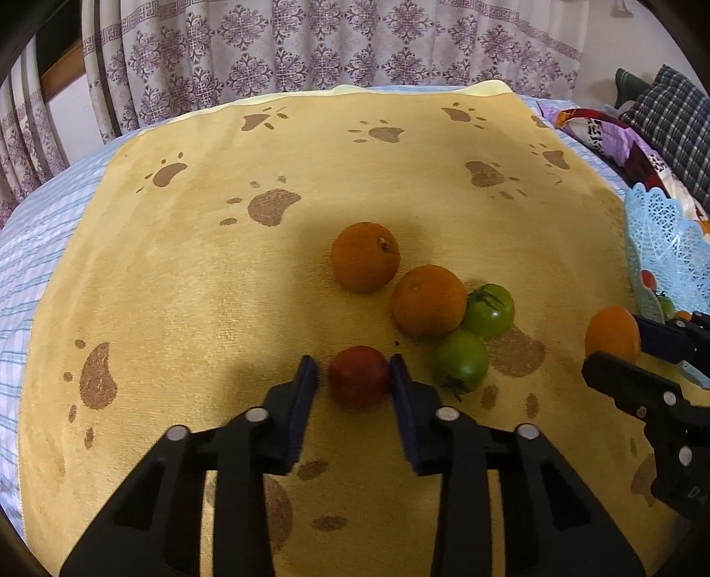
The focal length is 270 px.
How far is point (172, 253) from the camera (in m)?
0.158
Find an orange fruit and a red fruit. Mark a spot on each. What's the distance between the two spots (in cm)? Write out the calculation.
Orange fruit: at (366, 251), depth ≈ 13.5 cm
Red fruit: at (358, 373), depth ≈ 10.9 cm
Gap in the image plane ≈ 5.4 cm
Depth gap = 13.5 − 10.9 = 2.6 cm
Distance = √(gap in the image plane² + depth gap²) = √(5.4² + 2.6²) = 6.0 cm
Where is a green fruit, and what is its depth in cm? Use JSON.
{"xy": [489, 315], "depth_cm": 12.3}
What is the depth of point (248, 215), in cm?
18.0
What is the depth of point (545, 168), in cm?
23.1
